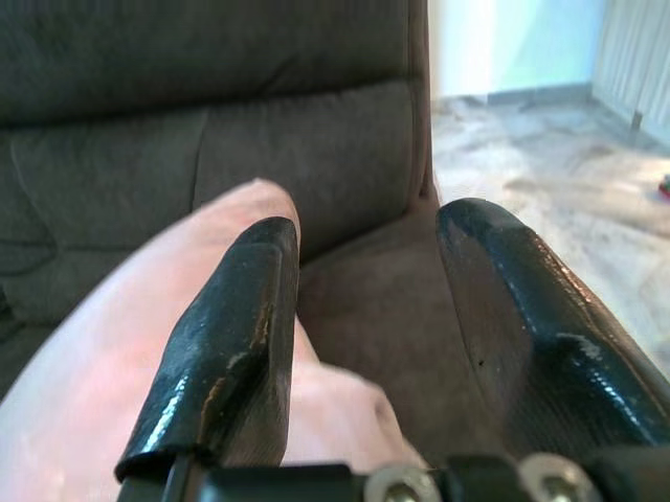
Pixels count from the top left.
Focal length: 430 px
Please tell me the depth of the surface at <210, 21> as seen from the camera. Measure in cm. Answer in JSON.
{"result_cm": 50.2}
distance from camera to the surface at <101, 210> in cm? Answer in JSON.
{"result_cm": 60.9}
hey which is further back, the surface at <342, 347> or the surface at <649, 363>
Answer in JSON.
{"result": "surface at <342, 347>"}
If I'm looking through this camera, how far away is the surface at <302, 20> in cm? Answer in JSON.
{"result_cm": 49.6}
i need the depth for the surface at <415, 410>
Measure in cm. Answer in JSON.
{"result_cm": 34.5}
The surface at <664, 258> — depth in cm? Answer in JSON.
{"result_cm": 124.1}
